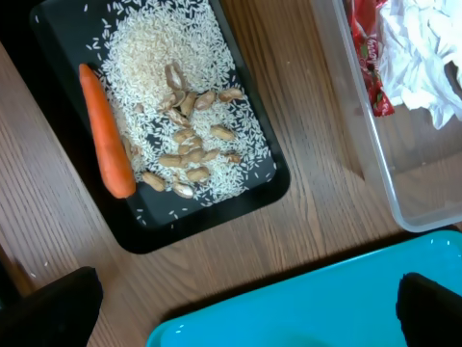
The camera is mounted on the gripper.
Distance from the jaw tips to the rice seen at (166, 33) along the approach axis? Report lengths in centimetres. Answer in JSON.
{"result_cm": 25.5}
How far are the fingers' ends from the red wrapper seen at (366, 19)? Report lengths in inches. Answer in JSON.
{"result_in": 10.4}
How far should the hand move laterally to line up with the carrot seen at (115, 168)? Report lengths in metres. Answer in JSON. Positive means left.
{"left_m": 0.133}
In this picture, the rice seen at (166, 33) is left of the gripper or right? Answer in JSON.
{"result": "left"}
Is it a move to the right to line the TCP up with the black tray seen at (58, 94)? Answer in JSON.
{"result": false}
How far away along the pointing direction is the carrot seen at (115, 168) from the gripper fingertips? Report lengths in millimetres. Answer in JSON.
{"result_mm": 209}
